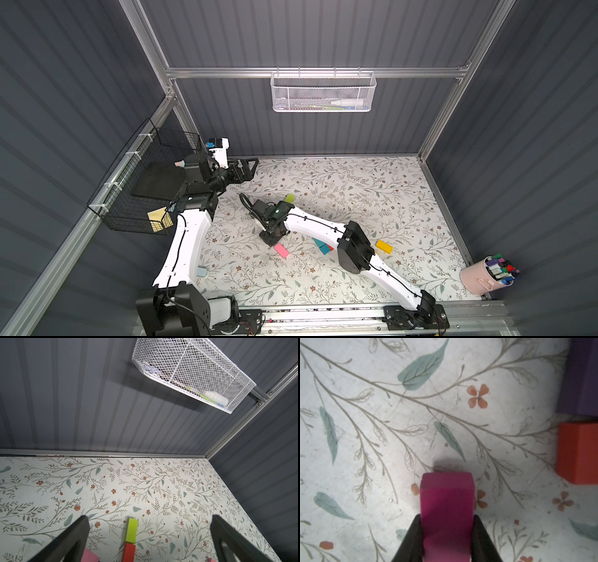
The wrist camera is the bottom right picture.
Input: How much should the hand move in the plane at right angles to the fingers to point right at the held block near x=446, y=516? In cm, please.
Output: 0.2 left / 1.9 up
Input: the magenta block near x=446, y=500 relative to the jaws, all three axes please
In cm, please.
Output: 0.2 left / 2.7 up / 0.7 back
